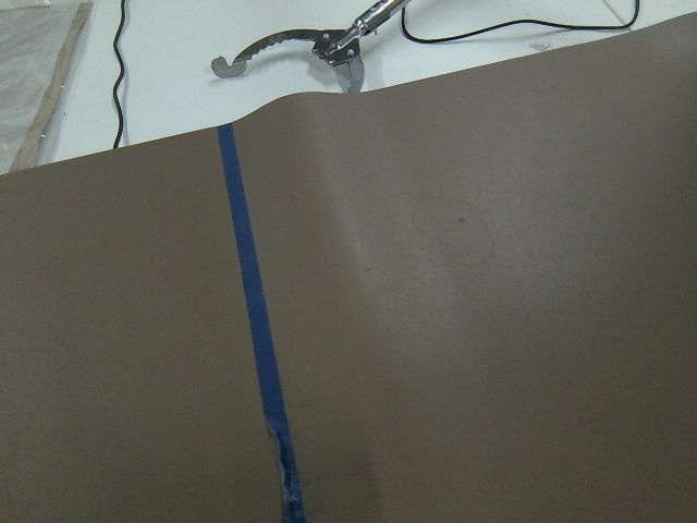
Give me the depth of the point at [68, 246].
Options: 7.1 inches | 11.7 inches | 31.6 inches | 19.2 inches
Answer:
11.7 inches
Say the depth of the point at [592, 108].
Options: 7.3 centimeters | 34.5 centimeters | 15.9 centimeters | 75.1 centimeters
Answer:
34.5 centimeters
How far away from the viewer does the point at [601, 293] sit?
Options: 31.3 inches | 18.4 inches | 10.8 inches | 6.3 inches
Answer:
10.8 inches
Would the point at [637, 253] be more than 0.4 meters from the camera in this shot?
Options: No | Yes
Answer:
No
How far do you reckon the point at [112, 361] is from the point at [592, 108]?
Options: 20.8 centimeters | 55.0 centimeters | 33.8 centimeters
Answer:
33.8 centimeters
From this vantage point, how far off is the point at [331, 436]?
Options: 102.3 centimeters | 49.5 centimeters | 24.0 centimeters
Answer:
24.0 centimeters
